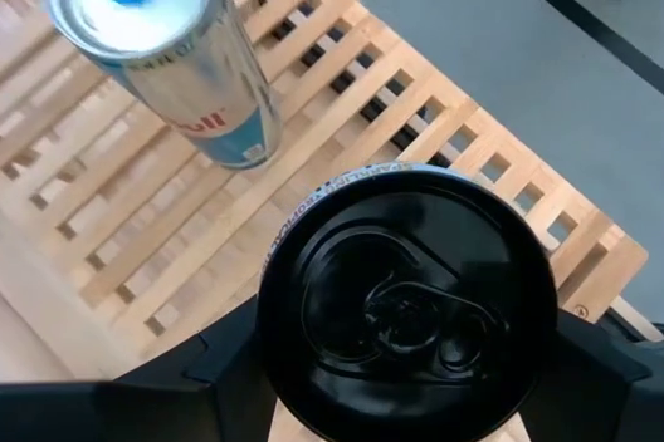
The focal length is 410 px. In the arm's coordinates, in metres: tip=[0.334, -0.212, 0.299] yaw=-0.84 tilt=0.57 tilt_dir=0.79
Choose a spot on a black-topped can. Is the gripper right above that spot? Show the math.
Black-topped can: pixel (405, 301)
Spot straight below the gripper: (395, 297)
Offset right in the image ≈ 0.000 m
Offset up in the image ≈ -0.003 m
Image right, in the arm's axes = (cos(yaw), sin(yaw)) = (cos(-0.84), sin(-0.84)) = (0.667, -0.745)
Image up, in the arm's axes = (-sin(yaw), cos(yaw)) = (0.745, 0.667)
Move = offset right × image right + offset up × image up = 0.000 × (0.667, -0.745) + (-0.003) × (0.745, 0.667) = (-0.002, -0.002) m
Goal = tip + move = (0.334, -0.212) + (-0.002, -0.002) = (0.332, -0.214) m
Distance to move = √((-0.002)² + (-0.002)²) = 0.003 m
Lined up (within 0.02 m)? 0.003 < 0.02, so yes
